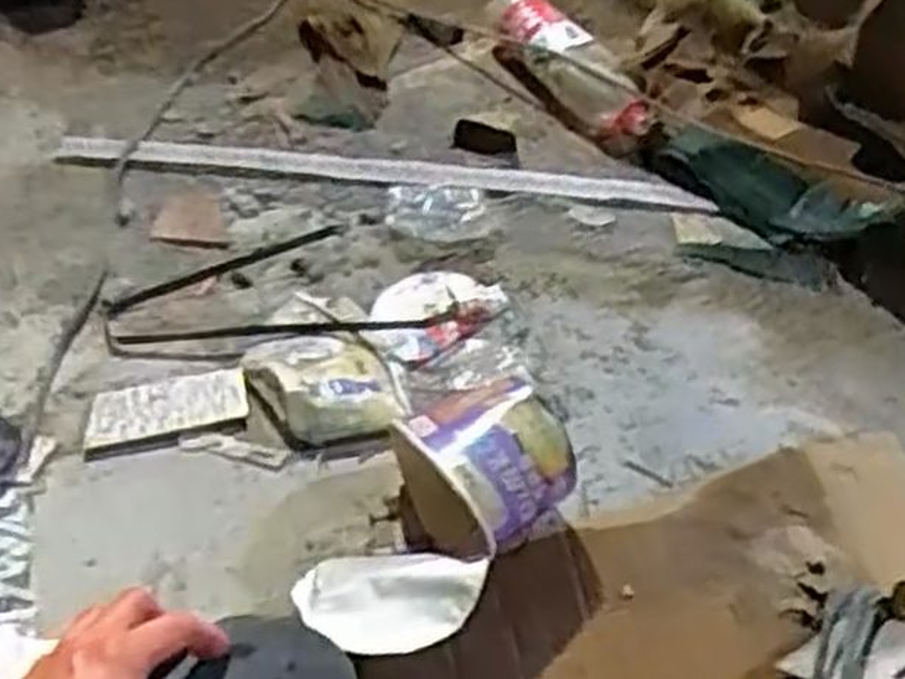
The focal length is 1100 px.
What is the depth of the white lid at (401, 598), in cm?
84.2
